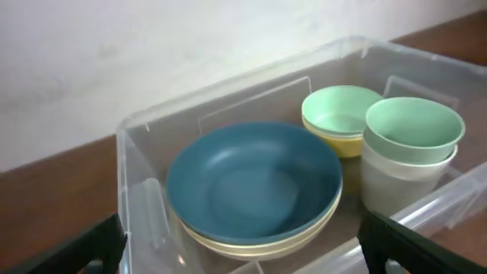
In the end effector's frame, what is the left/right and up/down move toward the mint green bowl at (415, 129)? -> right 17.6 centimetres, down 3.1 centimetres
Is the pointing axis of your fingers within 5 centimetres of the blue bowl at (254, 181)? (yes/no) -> no
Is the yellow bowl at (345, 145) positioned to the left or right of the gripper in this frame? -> right
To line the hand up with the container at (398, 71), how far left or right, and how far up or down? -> right 22.1 centimetres, up 0.3 centimetres
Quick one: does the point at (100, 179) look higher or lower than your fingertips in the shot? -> higher
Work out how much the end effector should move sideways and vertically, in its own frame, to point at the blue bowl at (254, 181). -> right 1.4 centimetres, down 13.3 centimetres
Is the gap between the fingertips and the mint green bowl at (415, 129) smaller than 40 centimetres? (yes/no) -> yes
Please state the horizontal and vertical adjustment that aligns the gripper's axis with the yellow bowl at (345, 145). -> right 13.8 centimetres, down 8.6 centimetres
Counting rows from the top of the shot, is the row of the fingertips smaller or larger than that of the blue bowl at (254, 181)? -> larger
